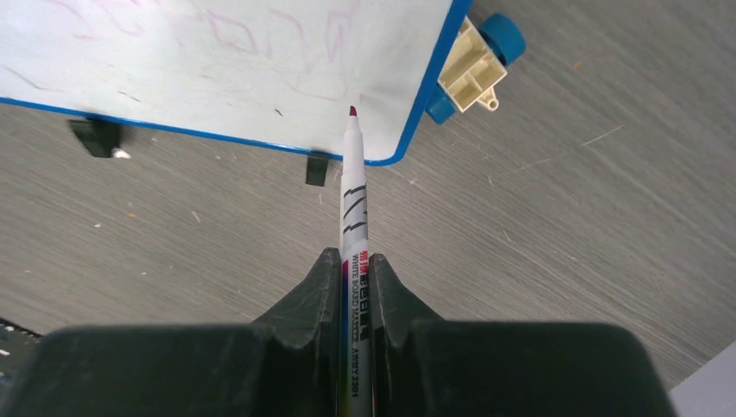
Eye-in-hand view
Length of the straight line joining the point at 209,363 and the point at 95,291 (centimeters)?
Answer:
34.6 cm.
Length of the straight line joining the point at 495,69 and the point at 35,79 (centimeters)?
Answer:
24.7 cm.
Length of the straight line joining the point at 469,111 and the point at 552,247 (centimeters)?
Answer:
12.9 cm.
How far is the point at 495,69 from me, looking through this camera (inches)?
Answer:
7.9 in.
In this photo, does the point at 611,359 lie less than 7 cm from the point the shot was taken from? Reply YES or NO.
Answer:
YES.
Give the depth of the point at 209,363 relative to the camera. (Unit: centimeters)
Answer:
3.3 cm.
